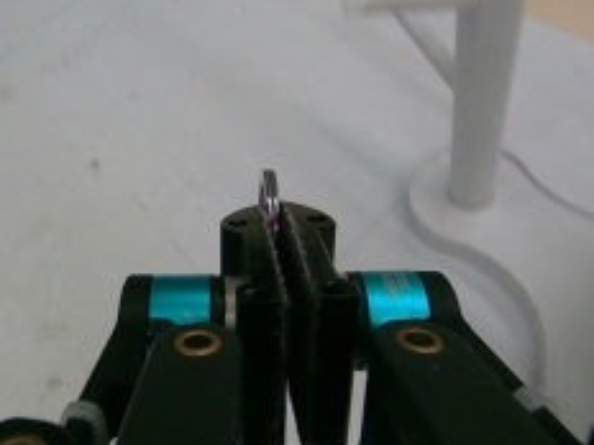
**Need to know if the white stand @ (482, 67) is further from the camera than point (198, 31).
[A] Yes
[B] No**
[B]

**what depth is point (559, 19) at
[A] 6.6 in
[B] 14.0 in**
[B]

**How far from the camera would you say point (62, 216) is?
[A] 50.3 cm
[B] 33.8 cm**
[B]

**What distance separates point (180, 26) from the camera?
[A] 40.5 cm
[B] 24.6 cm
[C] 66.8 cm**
[A]

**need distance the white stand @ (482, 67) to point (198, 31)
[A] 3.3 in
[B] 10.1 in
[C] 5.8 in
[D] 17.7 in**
[B]

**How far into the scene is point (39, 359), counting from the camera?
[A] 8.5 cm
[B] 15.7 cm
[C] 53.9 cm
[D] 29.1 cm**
[D]

